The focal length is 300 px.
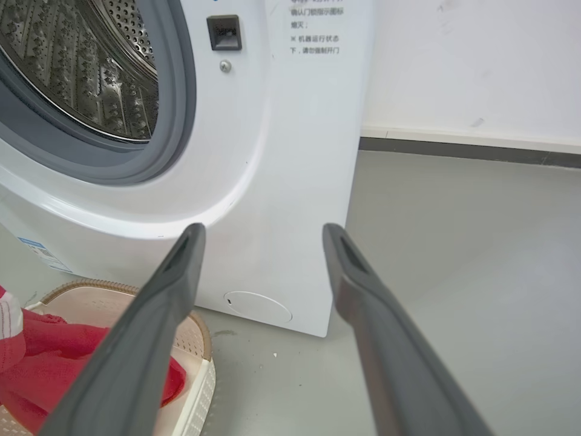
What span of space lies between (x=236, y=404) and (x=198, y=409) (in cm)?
12.9

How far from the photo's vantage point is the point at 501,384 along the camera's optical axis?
1.597ft

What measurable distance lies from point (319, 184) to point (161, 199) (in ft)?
0.685

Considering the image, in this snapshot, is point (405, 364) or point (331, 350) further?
point (331, 350)

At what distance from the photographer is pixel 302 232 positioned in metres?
0.312

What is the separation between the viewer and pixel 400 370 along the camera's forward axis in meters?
0.063

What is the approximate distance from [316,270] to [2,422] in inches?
18.61

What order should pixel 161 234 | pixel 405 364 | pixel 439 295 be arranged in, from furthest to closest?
1. pixel 439 295
2. pixel 161 234
3. pixel 405 364

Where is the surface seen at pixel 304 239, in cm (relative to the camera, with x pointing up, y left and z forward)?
(-2.2, -1.4, 31.9)

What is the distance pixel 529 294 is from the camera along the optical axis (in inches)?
23.08

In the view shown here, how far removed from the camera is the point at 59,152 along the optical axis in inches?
13.71

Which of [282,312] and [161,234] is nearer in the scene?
[161,234]

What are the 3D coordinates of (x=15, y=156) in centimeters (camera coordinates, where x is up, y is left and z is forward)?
(8.5, 37.9, 36.1)

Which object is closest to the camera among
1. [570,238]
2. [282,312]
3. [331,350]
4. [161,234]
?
[161,234]

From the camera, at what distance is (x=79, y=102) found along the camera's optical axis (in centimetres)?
44.4

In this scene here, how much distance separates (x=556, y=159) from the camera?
802 mm

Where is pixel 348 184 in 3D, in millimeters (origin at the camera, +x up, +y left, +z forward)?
(29, -48, 253)

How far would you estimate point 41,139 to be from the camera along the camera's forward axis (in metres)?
0.348

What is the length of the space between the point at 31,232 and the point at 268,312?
45.2 centimetres

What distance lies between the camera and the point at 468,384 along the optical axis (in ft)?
1.595

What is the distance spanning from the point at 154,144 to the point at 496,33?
737 millimetres

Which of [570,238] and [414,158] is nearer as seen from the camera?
[570,238]

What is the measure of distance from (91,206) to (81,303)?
18.5cm
